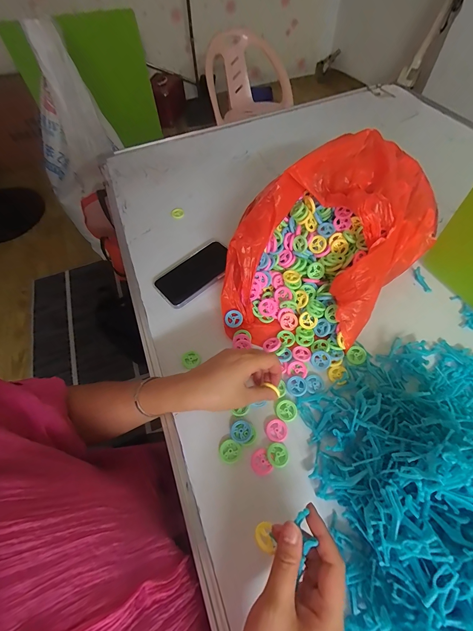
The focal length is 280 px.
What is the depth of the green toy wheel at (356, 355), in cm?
43.0
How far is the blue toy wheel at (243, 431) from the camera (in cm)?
38.3
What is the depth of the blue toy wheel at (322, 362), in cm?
42.5
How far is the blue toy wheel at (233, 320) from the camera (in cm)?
45.8
